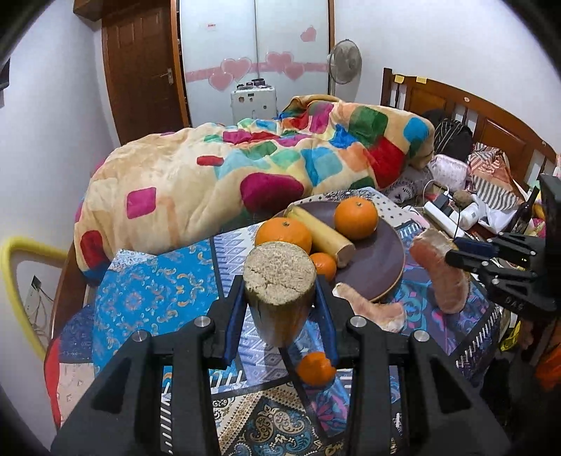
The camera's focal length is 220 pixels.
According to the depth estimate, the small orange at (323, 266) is 22.4 centimetres from the camera.
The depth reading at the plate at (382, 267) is 24.6 centimetres.
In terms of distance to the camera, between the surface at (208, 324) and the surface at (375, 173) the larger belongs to the surface at (375, 173).
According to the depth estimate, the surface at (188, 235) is 44.6 centimetres from the camera.
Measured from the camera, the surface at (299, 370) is 15.3 centimetres away.
